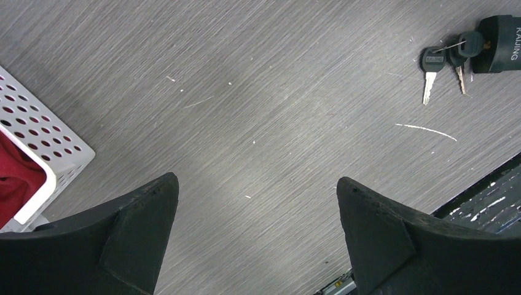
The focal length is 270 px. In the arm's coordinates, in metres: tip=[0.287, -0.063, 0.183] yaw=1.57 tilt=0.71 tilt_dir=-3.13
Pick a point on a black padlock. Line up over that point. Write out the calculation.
Black padlock: pixel (498, 59)
Going straight down, the gripper lands at: (259, 140)
Offset right in the picture ≈ 0.247 m
Offset up in the picture ≈ 0.088 m
Picture right, in the arm's axes = (cos(yaw), sin(yaw)) = (cos(1.57), sin(1.57)) = (0.001, 1.000)
Picture up, in the arm's axes = (-sin(yaw), cos(yaw)) = (-1.000, 0.001)
Move = offset right · picture right + offset up · picture up = 0.247 · (0.001, 1.000) + 0.088 · (-1.000, 0.001) = (-0.088, 0.247) m
Target = tip + move = (0.287, -0.063) + (-0.088, 0.247) = (0.199, 0.184) m
Distance to move = √((-0.088)² + 0.247²) = 0.262 m
Lined up before the move (within 0.02 m)? 0.262 ≥ 0.02, so no
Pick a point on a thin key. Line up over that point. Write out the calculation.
Thin key: pixel (433, 58)
Going straight down, the gripper lands at: (259, 140)
Offset right in the picture ≈ 0.193 m
Offset up in the picture ≈ 0.093 m
Picture right, in the arm's axes = (cos(yaw), sin(yaw)) = (cos(1.57), sin(1.57)) = (0.001, 1.000)
Picture up, in the arm's axes = (-sin(yaw), cos(yaw)) = (-1.000, 0.001)
Move = offset right · picture right + offset up · picture up = 0.193 · (0.001, 1.000) + 0.093 · (-1.000, 0.001) = (-0.093, 0.193) m
Target = tip + move = (0.287, -0.063) + (-0.093, 0.193) = (0.194, 0.130) m
Distance to move = √((-0.093)² + 0.193²) = 0.214 m
Lined up before the move (within 0.02 m)? 0.214 ≥ 0.02, so no
